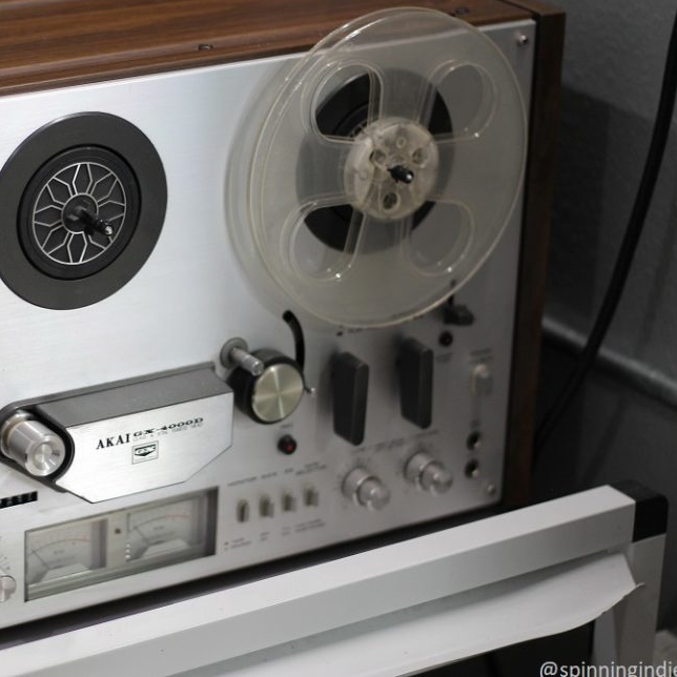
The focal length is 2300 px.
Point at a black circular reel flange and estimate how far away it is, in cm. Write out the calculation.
Position in the image: (77, 210)
Endpoints: (23, 299), (129, 122)
Size in pixels = √((129 − 23)² + (299 − 122)²) = 206 px
True size ≈ 10.8 cm
Distance = focal length × true size / size in pixels = 2300 × 10.8 / 206 = 120.6 cm
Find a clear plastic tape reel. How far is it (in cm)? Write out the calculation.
Position in the image: (384, 168)
Endpoints: (302, 308), (470, 25)
Size in pixels = √((470 − 302)² + (308 − 25)²) = 329 px
True size ≈ 18.2 cm
Distance = focal length × true size / size in pixels = 2300 × 18.2 / 329 = 127.2 cm
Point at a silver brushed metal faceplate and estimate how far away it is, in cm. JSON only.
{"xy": [145, 339], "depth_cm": 125.5}
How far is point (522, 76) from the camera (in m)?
1.328
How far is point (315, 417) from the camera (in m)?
1.335
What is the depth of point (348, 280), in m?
1.294
